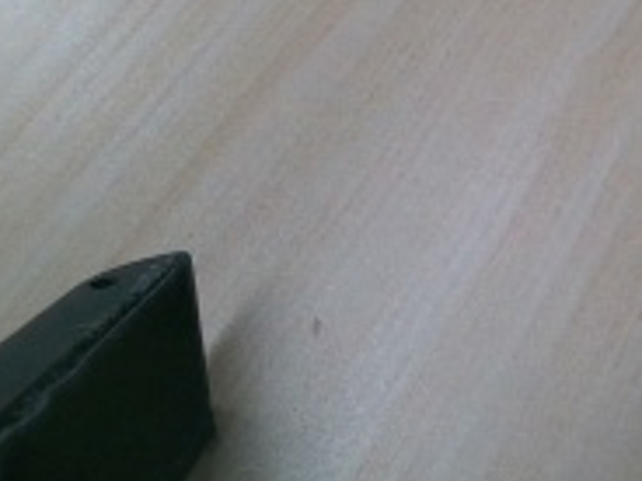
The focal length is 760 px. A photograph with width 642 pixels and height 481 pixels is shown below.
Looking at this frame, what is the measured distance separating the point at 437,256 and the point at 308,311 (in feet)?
0.065

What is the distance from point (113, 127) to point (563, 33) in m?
0.075

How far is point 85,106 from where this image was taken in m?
0.131

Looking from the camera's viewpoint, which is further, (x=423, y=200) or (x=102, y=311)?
(x=423, y=200)

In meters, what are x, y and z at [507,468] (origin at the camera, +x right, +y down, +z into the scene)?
(0.024, 0.029, 0.093)

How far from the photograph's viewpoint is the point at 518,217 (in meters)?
0.108

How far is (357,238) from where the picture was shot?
11.2cm

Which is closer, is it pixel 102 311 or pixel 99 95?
pixel 102 311

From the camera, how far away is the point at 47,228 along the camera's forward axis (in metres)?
0.121

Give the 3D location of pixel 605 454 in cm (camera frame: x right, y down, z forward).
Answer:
(3.6, 2.7, 9.1)

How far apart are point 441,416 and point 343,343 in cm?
1.7

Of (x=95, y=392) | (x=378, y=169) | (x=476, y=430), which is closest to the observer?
(x=95, y=392)

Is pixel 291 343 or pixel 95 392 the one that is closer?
pixel 95 392

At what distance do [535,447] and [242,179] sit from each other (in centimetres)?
5.9

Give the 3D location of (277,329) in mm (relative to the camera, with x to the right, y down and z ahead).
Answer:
(-5, 12, 107)

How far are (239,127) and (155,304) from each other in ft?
0.170

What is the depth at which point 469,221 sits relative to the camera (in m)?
0.110

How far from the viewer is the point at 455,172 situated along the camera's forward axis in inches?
4.47

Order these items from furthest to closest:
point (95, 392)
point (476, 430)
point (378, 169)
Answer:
point (378, 169), point (476, 430), point (95, 392)

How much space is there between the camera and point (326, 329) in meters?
0.106

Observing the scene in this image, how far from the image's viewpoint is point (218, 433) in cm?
10.2

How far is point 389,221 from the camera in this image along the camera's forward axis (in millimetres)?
112

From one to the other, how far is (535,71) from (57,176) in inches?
3.02
